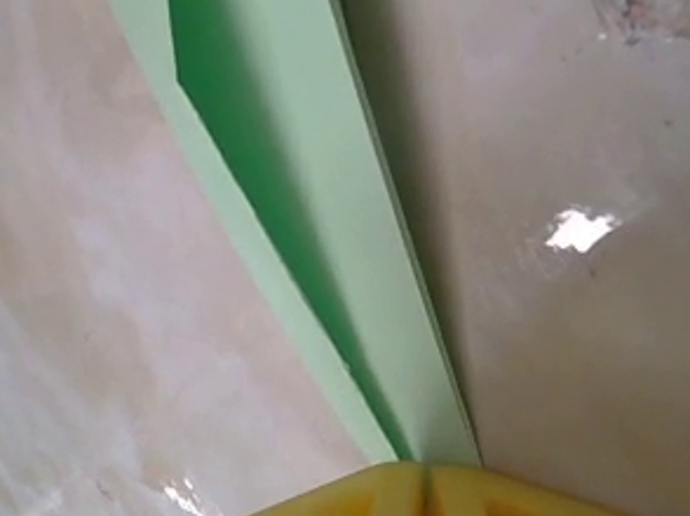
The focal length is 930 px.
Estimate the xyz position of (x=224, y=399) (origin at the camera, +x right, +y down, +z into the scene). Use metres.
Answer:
(-0.015, 0.017, 0.118)

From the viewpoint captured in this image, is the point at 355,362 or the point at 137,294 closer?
the point at 355,362

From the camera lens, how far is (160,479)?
14.0 cm

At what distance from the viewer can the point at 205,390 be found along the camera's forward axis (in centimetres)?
12.0

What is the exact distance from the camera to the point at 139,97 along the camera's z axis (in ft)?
0.353

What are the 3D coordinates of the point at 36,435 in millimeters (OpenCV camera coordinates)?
(-54, 31, 174)

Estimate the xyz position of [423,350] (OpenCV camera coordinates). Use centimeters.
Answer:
(0.7, 0.8, 8.5)

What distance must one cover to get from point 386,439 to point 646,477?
0.029 m

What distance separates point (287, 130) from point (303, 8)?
1.2cm

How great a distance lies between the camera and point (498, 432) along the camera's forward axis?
83 millimetres

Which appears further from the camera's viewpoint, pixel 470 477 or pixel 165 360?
pixel 165 360

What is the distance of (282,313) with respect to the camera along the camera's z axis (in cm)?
9.8

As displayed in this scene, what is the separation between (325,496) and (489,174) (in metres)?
0.032

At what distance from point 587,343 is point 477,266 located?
0.45 inches

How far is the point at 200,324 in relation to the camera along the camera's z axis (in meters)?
0.115

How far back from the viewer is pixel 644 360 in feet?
0.224

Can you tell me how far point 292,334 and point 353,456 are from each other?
15mm

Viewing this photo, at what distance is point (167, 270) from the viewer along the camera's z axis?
117 mm

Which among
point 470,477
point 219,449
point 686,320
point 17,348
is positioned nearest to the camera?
point 686,320

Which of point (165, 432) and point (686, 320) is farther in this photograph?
point (165, 432)

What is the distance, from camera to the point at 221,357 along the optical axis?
0.374 feet

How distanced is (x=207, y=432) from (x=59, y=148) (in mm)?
43

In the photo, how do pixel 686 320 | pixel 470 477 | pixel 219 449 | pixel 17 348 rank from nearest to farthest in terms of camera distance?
pixel 686 320, pixel 470 477, pixel 219 449, pixel 17 348
